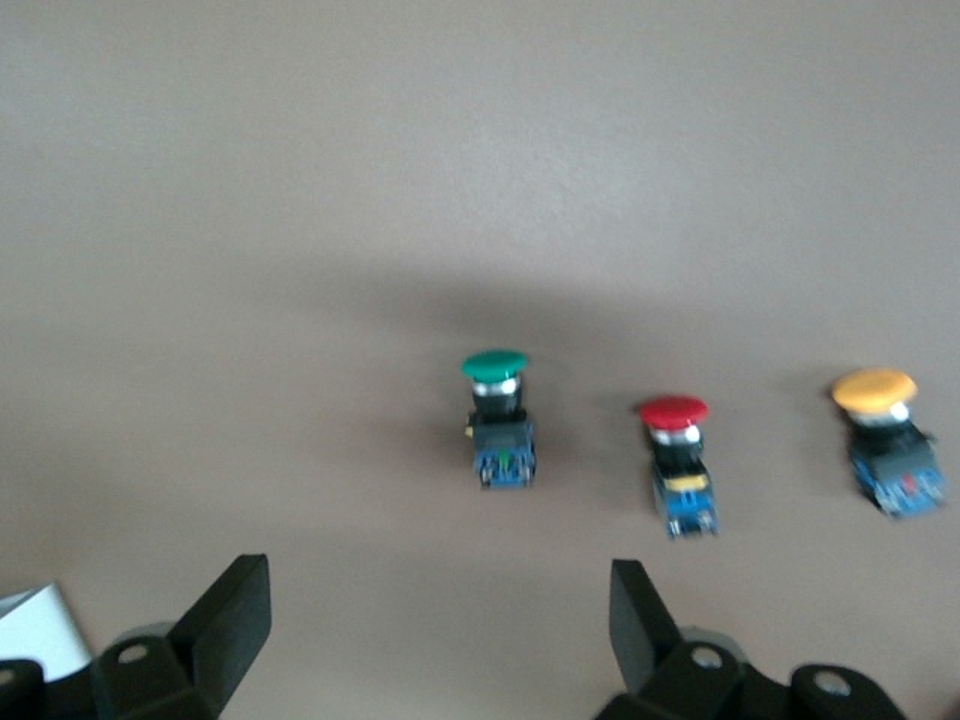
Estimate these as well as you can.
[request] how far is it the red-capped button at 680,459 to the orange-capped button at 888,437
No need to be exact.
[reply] roughly 0.12 metres
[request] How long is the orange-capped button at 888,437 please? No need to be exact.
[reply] roughly 0.09 metres
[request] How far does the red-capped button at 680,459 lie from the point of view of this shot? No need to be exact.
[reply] roughly 0.34 metres
